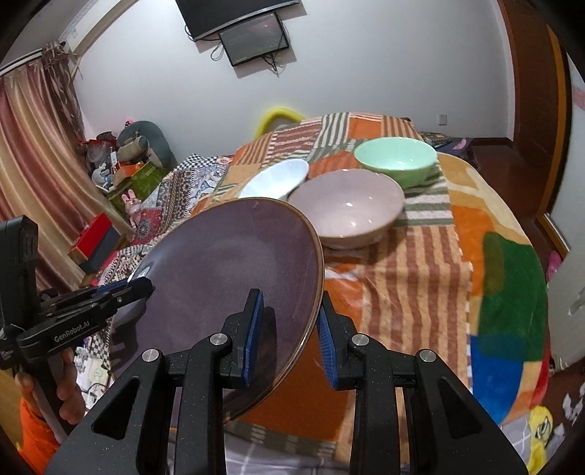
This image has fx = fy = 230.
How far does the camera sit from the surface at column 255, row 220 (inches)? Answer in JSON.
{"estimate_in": 6.7}
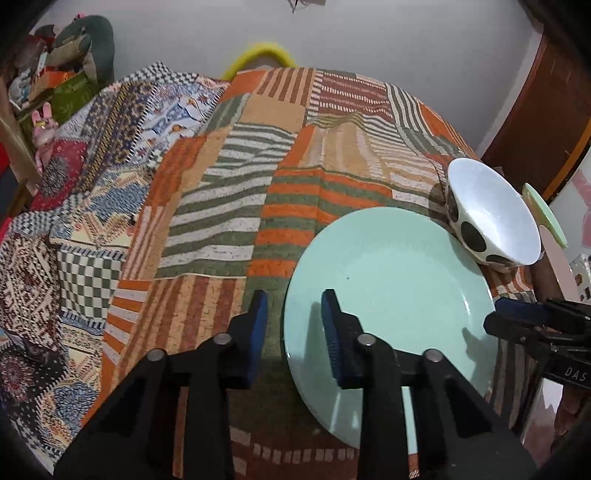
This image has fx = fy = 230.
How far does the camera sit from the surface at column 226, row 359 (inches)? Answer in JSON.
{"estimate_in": 2.8}
